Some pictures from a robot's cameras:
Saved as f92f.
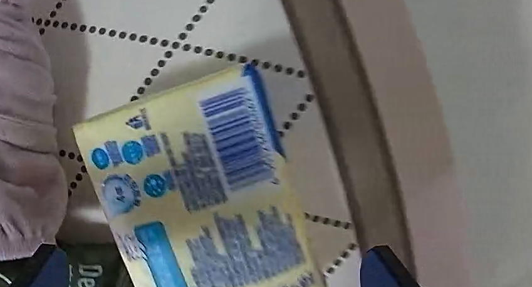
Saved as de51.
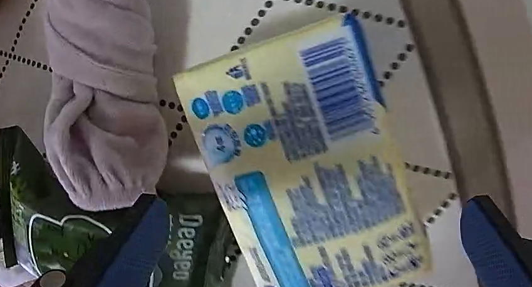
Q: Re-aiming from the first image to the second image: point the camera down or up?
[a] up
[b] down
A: b
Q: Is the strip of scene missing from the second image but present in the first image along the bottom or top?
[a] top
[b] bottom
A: a
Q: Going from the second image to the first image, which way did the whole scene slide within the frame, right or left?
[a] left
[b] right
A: a
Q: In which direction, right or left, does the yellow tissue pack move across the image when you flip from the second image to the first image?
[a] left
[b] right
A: a
